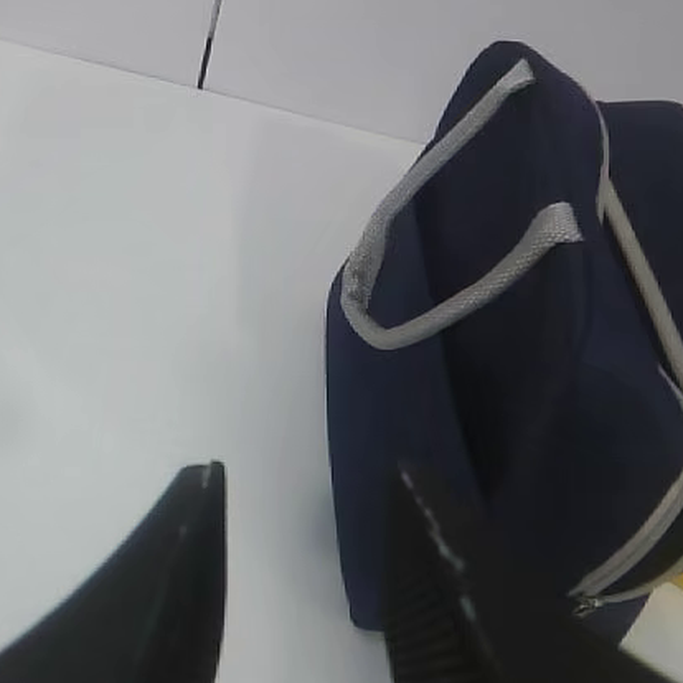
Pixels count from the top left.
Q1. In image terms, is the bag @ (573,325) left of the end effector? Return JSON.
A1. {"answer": false}

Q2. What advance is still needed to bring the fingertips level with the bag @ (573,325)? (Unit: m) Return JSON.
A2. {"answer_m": 0.151}

